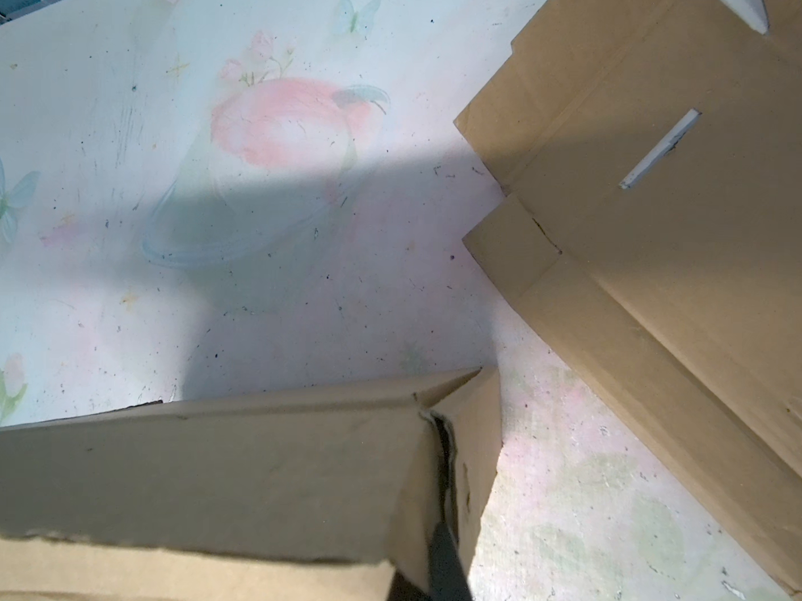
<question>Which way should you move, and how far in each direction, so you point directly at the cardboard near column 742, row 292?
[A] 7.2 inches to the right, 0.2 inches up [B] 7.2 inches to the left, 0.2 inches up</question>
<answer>[A] 7.2 inches to the right, 0.2 inches up</answer>
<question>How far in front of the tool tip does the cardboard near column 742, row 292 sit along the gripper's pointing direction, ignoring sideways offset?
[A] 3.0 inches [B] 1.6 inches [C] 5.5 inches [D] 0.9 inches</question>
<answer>[C] 5.5 inches</answer>
